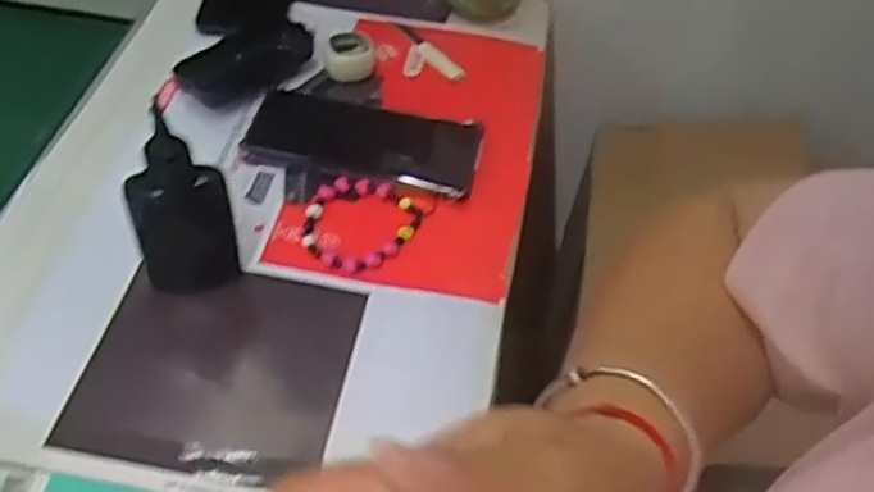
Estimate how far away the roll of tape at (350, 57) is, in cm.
66.4
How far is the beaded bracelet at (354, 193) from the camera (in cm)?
56.3
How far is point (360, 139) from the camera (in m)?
0.61
